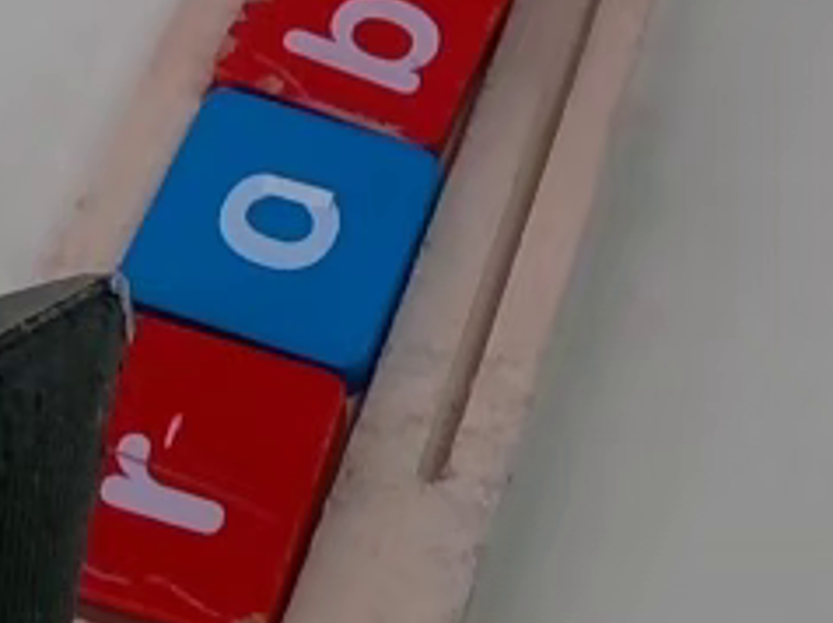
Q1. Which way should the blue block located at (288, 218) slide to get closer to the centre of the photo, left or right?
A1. right

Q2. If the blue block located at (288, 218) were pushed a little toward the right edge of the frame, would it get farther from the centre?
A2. no

